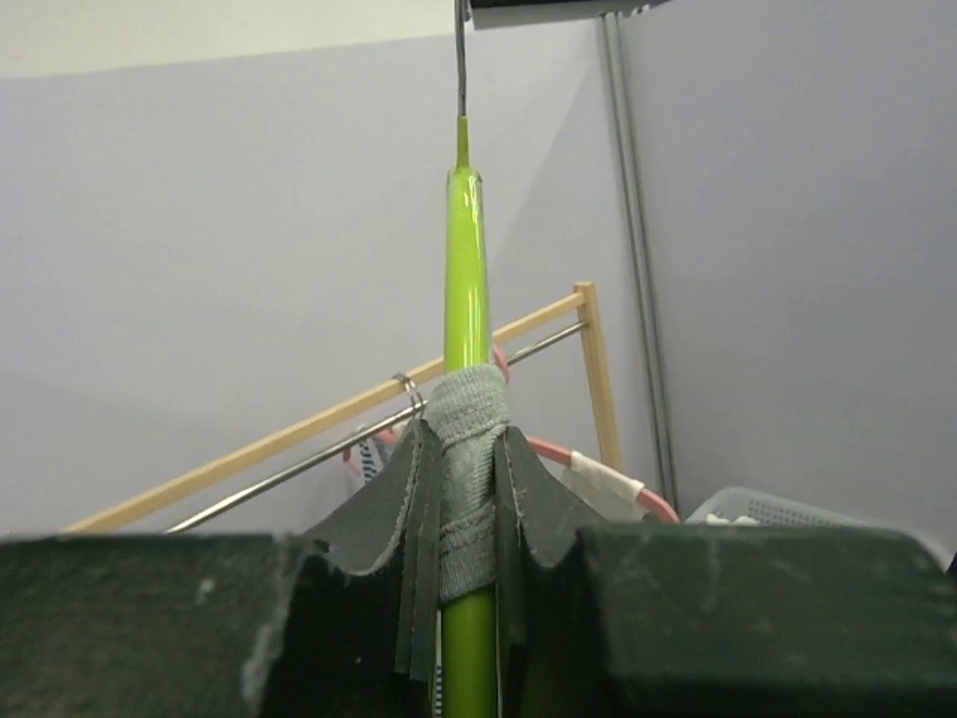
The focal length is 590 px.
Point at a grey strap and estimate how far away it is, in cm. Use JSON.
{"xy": [467, 495], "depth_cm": 12.4}
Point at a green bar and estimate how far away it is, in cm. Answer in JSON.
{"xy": [464, 269], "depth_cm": 17.0}
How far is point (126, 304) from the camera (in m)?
0.618
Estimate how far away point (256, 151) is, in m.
0.668
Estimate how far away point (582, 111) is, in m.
0.929
